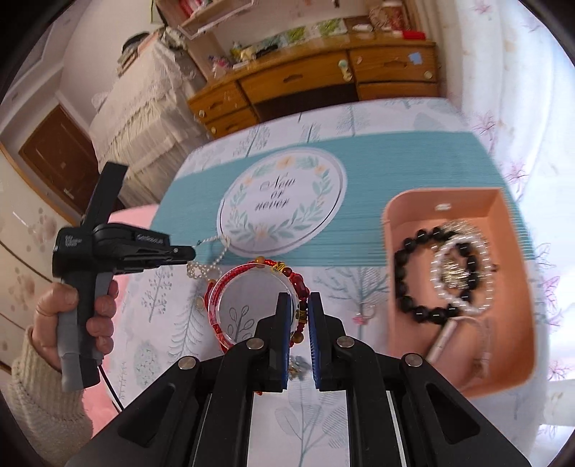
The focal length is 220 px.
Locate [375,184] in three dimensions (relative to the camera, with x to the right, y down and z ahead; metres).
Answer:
(0.119, -0.090, 0.305)

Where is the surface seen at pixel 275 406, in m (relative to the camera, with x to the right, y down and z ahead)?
(-0.023, 0.184, 0.199)

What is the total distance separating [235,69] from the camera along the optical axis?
1.158 m

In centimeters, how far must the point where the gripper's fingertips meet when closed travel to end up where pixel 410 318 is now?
14.5

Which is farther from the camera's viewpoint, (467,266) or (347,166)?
(347,166)

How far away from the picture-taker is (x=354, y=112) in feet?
1.402

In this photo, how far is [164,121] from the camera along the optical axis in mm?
1141

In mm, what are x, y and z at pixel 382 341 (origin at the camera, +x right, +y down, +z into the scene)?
(90, 101, 200)

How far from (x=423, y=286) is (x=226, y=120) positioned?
140.4 centimetres

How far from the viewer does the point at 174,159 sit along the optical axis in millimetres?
1411

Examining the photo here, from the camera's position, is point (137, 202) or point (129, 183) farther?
point (137, 202)

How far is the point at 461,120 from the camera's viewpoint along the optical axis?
1.020 ft

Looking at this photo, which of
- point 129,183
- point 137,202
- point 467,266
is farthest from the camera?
point 137,202

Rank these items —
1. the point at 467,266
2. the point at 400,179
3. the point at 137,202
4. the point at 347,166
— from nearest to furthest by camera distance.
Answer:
1. the point at 467,266
2. the point at 400,179
3. the point at 347,166
4. the point at 137,202

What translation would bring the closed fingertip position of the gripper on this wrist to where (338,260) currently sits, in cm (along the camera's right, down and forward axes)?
(5.2, -1.6, 13.7)

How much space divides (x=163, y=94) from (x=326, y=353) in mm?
1772

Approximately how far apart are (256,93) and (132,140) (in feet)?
3.896

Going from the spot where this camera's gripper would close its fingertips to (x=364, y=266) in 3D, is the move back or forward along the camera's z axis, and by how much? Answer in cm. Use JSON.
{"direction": "forward", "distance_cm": 12.1}

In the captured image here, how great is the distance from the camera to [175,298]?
330 mm

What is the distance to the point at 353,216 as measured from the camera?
29.0 centimetres

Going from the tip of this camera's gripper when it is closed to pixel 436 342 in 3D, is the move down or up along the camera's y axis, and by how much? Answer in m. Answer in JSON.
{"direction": "down", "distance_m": 0.056}

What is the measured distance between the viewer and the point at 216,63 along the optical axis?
3.559 feet

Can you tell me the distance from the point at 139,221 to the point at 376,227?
104.9 cm

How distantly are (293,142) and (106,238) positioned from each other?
1.298ft

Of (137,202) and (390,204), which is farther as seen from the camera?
(137,202)

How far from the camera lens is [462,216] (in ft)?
0.742

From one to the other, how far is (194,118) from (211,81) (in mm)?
313
